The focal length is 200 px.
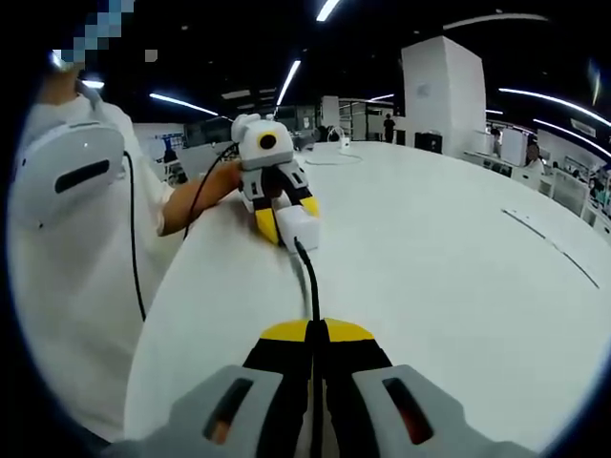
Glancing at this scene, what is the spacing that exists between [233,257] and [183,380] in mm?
148

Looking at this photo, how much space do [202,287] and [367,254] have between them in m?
0.171

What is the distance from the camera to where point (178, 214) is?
1.116ft

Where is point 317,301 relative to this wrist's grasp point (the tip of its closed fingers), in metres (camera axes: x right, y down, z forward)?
(-0.011, -0.003, 0.018)

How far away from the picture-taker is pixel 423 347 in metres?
0.106

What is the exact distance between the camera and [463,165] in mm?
751

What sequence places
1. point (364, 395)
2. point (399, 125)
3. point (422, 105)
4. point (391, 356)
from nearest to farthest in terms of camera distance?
point (364, 395) → point (391, 356) → point (422, 105) → point (399, 125)

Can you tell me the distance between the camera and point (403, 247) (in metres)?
0.212

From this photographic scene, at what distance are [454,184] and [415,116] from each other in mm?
2932

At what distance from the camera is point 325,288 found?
0.547 feet

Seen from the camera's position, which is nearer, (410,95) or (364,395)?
(364,395)

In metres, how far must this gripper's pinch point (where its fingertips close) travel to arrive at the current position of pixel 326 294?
0.034

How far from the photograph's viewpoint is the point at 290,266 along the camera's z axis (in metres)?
0.195

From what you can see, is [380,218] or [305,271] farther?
[380,218]

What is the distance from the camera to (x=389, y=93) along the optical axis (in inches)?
180.70

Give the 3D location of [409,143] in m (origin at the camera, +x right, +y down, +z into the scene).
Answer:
(1.531, -1.478, 2.863)

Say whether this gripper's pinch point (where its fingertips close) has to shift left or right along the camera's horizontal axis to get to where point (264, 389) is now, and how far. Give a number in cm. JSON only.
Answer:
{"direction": "left", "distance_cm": 2.9}

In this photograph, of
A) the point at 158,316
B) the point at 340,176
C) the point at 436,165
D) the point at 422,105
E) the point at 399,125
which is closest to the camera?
the point at 158,316

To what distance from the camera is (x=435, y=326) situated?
118 millimetres

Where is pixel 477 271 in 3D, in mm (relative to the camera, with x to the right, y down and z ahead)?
(169, 41, 159)

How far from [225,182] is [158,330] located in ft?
0.958

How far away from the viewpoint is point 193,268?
0.641 feet

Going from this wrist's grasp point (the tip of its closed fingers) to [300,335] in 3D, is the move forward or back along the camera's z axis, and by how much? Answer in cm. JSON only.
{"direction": "back", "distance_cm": 3.7}

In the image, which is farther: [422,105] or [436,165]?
[422,105]

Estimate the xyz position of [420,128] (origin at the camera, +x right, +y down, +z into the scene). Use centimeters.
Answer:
(159.4, -160.3, 249.9)

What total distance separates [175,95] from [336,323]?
19.826 feet

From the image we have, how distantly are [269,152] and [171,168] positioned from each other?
5957 mm
